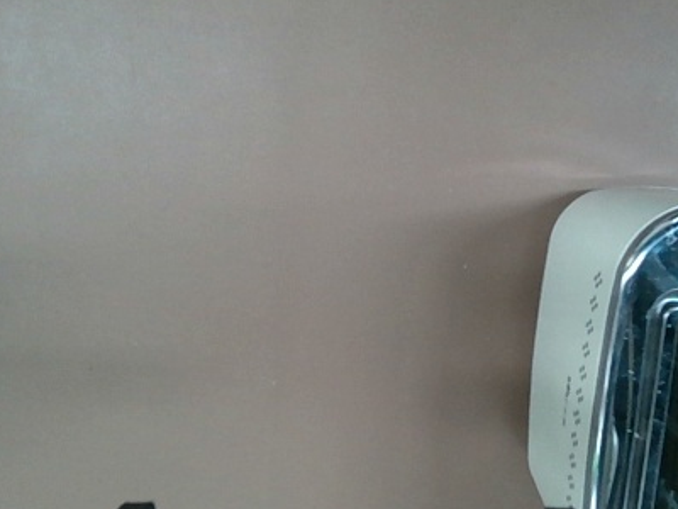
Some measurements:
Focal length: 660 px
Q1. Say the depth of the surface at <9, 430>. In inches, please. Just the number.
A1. 21.5

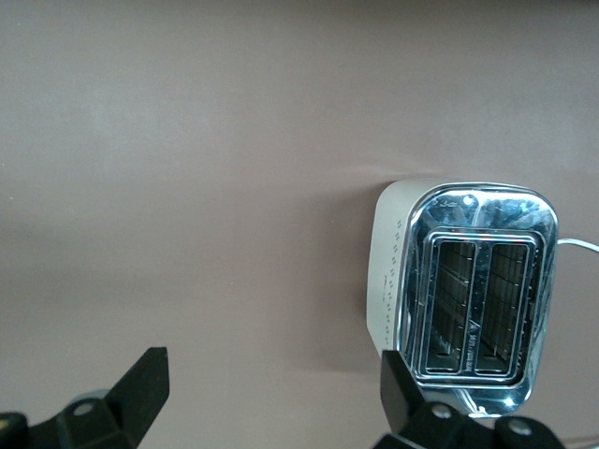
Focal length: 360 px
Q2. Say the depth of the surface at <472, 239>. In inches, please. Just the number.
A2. 13.6

